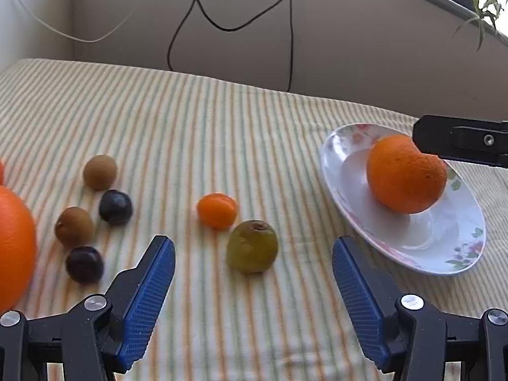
width (the yellow-green fruit located at [252, 245]) ... 0.031 metres
farther from viewpoint the large orange located at [407, 179] vs the yellow-green fruit located at [252, 245] ... The large orange
greater camera distance (the white flowered deep plate, the striped cloth) ... The white flowered deep plate
